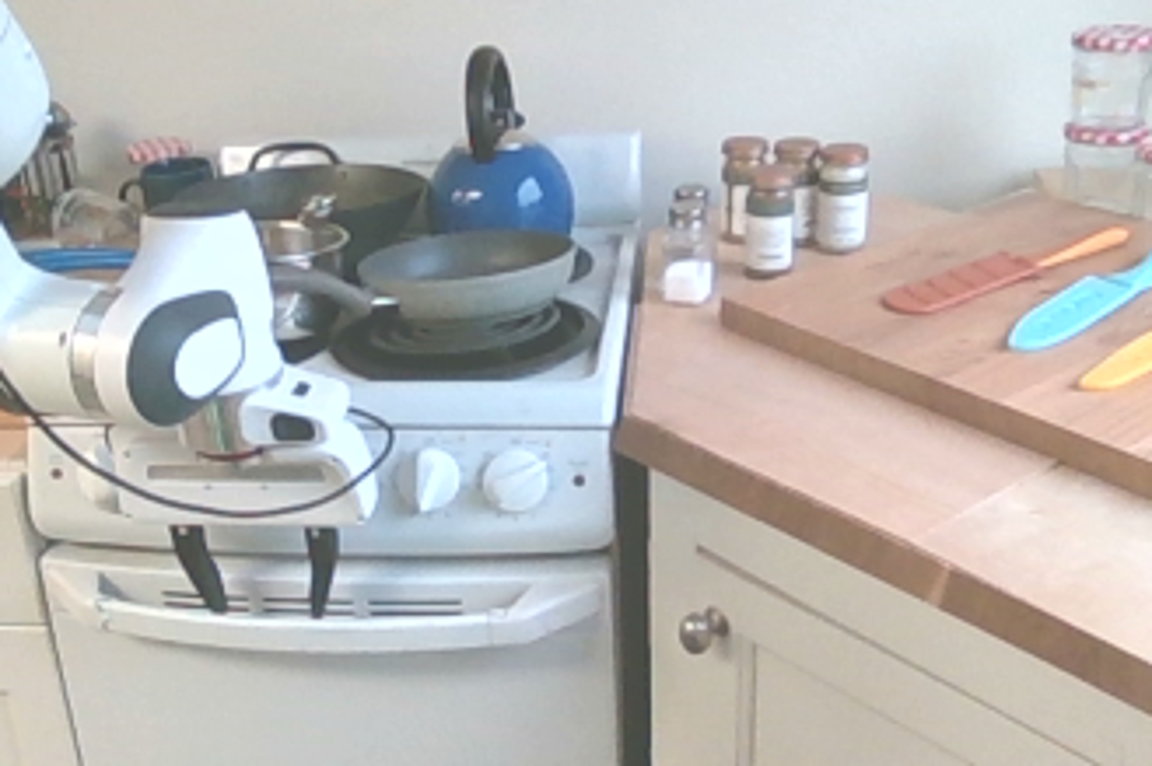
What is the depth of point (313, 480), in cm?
102.7
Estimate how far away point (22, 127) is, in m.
0.732
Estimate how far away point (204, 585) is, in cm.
110.1
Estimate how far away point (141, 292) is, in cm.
89.7
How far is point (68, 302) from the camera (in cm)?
90.9
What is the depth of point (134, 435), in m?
1.045
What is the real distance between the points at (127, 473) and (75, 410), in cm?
15.2
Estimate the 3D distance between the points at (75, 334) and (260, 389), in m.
0.153
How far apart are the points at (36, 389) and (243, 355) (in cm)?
13.9
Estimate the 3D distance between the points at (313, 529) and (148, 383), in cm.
23.0
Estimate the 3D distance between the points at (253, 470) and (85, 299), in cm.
20.2
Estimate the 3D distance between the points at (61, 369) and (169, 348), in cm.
7.8
